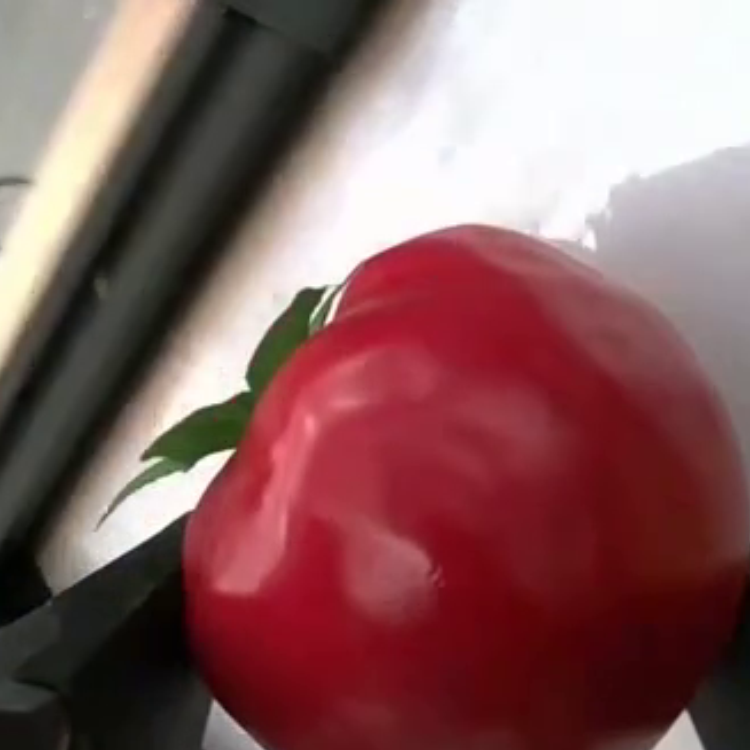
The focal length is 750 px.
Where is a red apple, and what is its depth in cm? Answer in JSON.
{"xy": [469, 528], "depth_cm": 6.5}
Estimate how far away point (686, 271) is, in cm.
11.2
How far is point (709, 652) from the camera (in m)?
0.08
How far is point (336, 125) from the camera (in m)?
0.13
